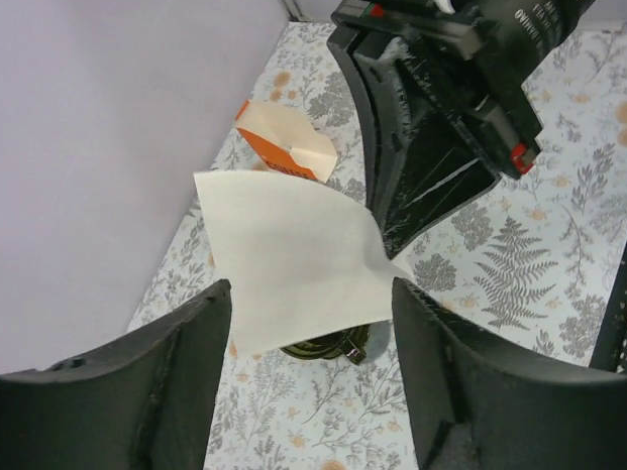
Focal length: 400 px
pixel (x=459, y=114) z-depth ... 17 cm
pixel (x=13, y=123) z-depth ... 53 cm
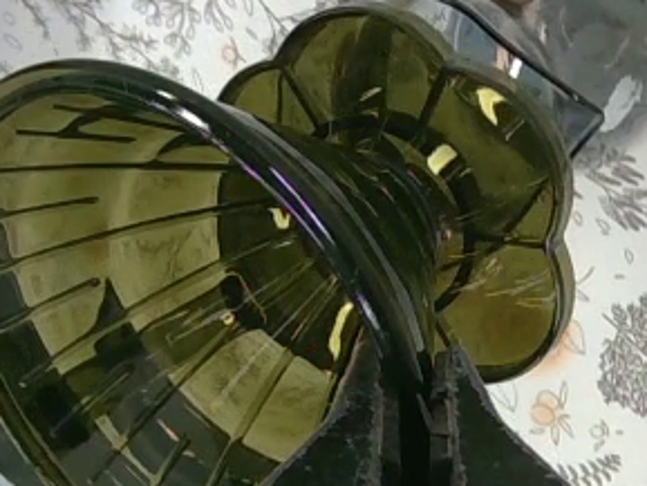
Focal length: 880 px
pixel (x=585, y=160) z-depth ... 33 cm
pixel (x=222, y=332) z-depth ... 21 cm
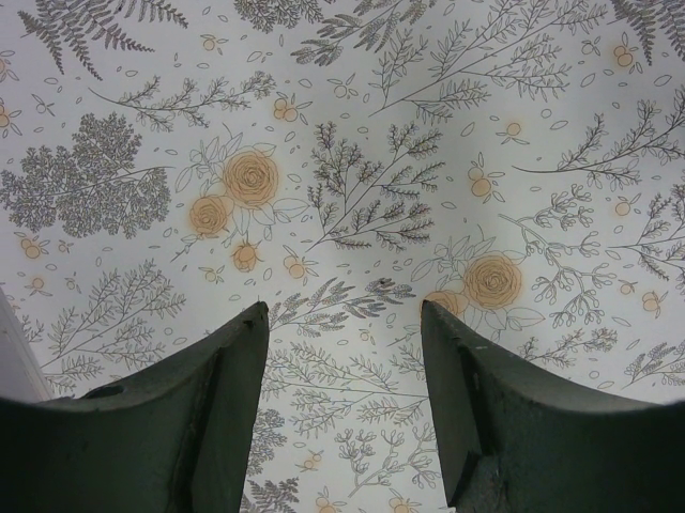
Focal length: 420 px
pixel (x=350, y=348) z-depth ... 30 cm
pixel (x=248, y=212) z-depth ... 29 cm
